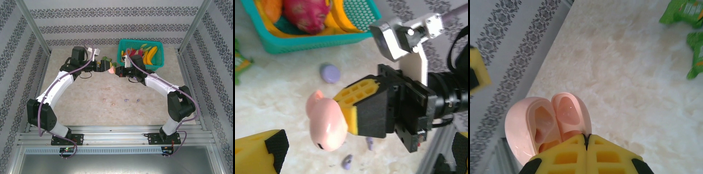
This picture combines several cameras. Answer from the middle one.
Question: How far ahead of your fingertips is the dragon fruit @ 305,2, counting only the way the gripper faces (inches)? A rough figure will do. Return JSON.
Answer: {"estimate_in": 13}

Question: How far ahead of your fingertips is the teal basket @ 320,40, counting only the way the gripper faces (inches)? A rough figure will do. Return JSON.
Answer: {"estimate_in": 10}

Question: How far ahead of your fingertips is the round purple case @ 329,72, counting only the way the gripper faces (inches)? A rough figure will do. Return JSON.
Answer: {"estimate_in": 12}

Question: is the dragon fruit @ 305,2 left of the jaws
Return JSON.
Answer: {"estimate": true}

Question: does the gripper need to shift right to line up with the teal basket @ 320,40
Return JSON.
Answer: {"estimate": false}

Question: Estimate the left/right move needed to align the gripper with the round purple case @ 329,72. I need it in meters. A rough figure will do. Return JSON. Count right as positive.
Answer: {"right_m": -0.10}

